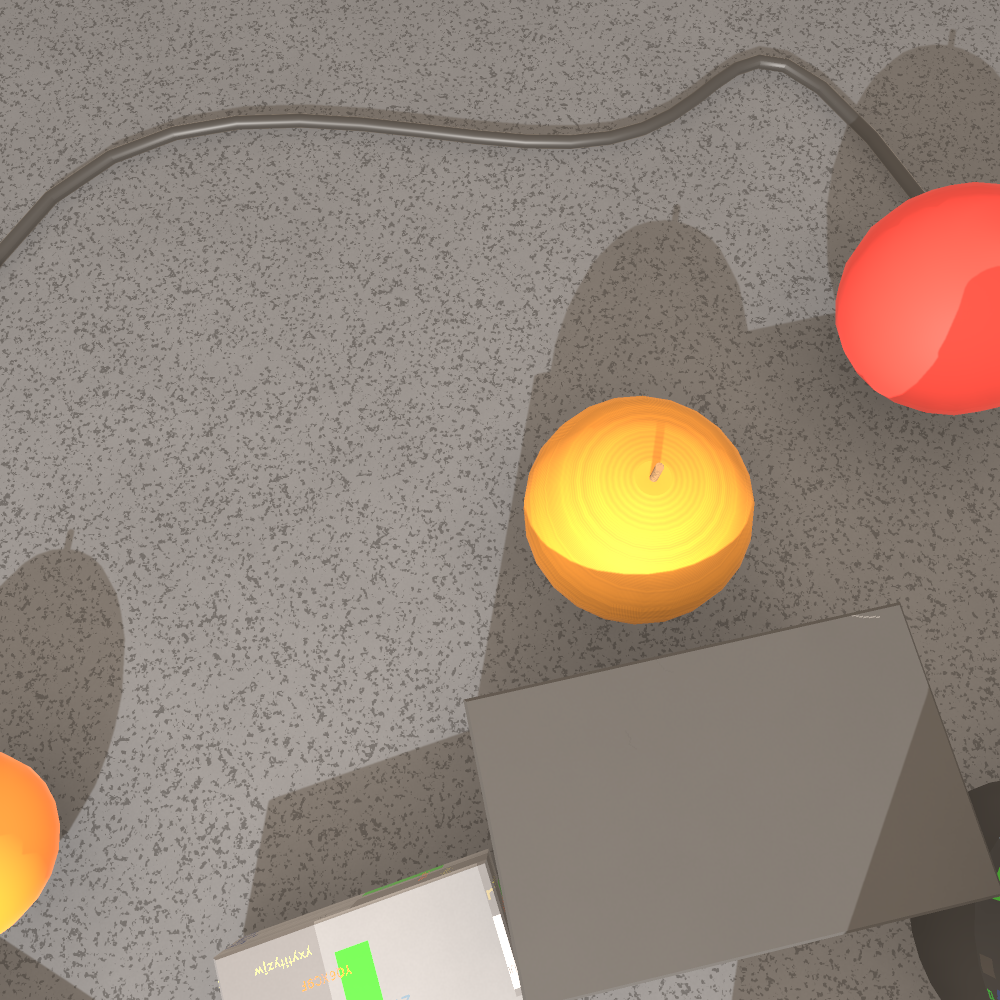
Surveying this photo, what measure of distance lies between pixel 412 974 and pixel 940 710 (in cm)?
19.6

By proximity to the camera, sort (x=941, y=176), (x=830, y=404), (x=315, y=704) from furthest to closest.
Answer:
(x=941, y=176), (x=830, y=404), (x=315, y=704)

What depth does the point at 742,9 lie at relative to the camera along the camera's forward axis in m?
0.374

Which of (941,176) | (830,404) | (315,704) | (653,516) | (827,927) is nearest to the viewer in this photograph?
(827,927)

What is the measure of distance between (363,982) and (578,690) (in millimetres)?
112

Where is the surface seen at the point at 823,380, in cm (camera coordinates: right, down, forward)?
(12.7, -4.7, 32.3)

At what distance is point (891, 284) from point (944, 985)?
22.1 cm

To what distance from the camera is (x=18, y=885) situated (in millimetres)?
242

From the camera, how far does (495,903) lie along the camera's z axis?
24.6 centimetres

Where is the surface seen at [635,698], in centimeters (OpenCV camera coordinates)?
(3.6, 5.2, 21.6)

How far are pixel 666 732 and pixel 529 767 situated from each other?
3.7 cm

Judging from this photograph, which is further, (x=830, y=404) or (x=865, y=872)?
(x=830, y=404)

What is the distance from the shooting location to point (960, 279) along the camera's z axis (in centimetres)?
25.7

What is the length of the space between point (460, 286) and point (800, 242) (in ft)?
0.465

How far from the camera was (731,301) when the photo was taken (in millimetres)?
333

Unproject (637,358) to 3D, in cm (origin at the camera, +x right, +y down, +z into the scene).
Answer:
(5.5, -5.6, 32.6)

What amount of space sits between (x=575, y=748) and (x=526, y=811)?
0.065ft

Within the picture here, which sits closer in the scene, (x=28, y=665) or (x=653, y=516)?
(x=653, y=516)

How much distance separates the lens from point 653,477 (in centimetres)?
23.6

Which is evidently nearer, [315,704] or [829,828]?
[829,828]

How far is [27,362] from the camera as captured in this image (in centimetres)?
32.9

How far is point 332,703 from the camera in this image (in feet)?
0.953

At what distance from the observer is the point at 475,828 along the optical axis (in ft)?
0.913
